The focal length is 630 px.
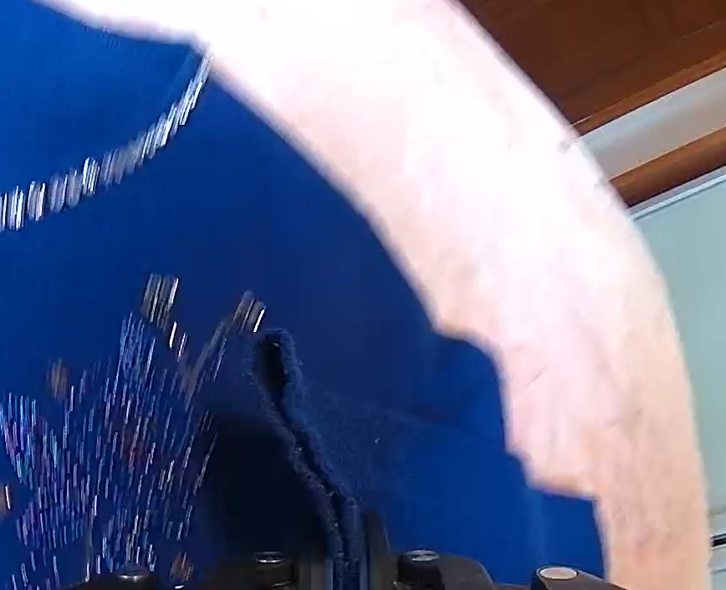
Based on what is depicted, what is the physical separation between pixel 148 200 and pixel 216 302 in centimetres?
3.6

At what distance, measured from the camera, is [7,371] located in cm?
12.3

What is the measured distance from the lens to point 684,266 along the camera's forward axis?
114.5 cm

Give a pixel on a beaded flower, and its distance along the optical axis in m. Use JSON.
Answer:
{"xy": [101, 439], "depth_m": 0.136}

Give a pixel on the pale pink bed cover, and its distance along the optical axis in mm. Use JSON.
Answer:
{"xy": [436, 171], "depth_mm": 352}

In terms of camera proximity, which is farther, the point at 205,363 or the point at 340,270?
the point at 340,270

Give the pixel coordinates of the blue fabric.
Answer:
(302,431)

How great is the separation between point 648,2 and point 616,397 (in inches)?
79.00

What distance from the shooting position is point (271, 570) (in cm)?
9.9

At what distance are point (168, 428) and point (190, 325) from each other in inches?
1.21

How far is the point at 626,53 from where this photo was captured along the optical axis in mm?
2065

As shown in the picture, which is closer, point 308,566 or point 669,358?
point 308,566

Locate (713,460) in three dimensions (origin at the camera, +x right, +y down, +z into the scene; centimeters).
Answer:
(59.2, 26.0, 90.5)

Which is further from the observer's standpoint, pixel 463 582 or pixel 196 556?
pixel 196 556

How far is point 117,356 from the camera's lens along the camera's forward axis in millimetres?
148

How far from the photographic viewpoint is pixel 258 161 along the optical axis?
217 millimetres

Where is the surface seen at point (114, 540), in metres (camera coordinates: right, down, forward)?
(-0.057, 0.055, 0.127)

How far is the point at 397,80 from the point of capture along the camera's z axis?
364 millimetres

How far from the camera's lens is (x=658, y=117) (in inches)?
84.74

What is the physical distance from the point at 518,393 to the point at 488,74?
0.981ft
